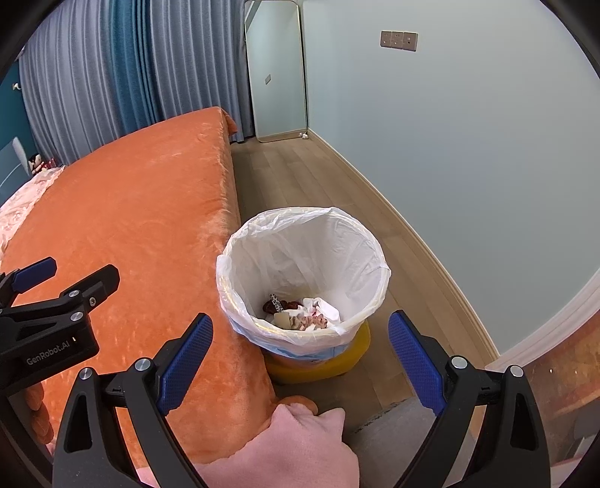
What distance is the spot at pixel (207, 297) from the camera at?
Around 32.3 cm.

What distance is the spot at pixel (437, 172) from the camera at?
Around 77.0 cm.

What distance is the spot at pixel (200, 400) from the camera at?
Around 22.1 cm.

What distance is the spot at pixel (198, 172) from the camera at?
Around 58.8 cm.

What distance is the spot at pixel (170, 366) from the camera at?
Around 7.2 cm.

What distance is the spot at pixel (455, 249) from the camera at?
Around 78.1 cm.

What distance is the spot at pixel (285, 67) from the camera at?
Around 152.9 cm.

